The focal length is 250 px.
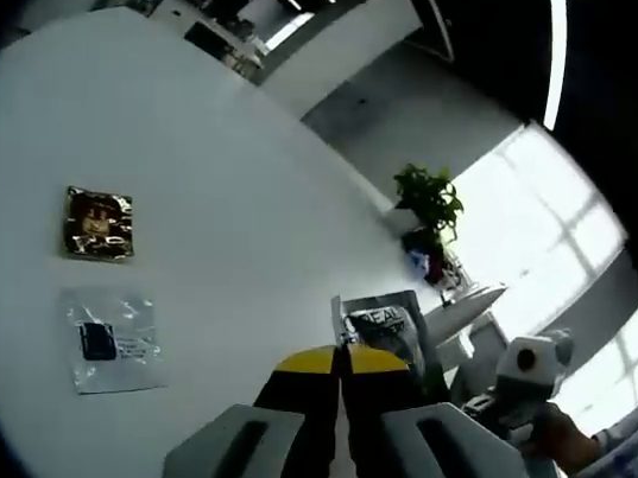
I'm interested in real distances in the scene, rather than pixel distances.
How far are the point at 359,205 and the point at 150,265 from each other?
0.76 metres

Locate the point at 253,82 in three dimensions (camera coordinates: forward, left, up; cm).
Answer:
(230.5, 74.0, 170.8)

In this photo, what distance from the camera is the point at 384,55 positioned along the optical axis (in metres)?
2.87

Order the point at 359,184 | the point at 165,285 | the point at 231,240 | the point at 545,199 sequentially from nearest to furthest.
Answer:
the point at 165,285 < the point at 231,240 < the point at 359,184 < the point at 545,199

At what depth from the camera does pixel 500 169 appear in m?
1.99

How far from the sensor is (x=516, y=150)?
1.90 metres

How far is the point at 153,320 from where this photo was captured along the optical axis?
134mm

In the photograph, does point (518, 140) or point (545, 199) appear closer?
point (545, 199)

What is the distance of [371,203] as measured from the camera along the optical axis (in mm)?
1075

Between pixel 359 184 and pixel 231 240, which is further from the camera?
pixel 359 184

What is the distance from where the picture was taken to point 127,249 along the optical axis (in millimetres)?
146

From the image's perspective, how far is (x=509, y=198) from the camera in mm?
1917

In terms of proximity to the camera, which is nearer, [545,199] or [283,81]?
[545,199]

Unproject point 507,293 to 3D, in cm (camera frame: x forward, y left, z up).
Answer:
(179.9, -172.8, -50.8)

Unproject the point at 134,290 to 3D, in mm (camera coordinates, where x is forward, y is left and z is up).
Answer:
(135, 125, -34)

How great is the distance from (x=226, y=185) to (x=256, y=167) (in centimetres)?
11.4

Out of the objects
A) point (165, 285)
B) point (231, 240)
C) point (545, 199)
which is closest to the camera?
point (165, 285)

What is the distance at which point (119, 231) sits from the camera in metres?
0.15

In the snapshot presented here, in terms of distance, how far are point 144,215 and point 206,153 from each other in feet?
0.54

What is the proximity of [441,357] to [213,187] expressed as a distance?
0.31 m

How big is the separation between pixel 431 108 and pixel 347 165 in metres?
1.98

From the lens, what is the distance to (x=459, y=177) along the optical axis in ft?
7.26

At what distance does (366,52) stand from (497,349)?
3058 millimetres
